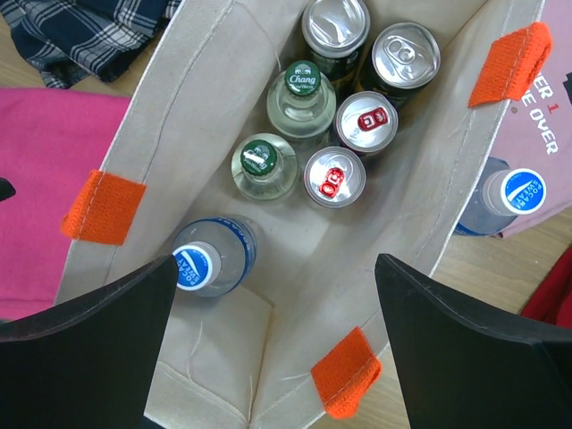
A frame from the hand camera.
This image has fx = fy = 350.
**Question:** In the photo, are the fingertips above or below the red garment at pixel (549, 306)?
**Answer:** The fingertips appear above the red garment at pixel (549, 306) in the photo.

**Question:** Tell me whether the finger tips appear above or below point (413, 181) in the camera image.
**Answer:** The finger tips appear below point (413, 181) in the camera image.

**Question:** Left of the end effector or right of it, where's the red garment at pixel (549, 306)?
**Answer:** Right, as far as I can tell.

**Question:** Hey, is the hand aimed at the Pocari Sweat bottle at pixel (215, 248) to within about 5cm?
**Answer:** No.

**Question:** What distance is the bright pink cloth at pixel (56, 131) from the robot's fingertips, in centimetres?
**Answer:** Looks like 38.7cm.

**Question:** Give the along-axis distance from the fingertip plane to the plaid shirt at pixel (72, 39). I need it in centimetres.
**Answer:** Roughly 33.0cm ahead of the tips.

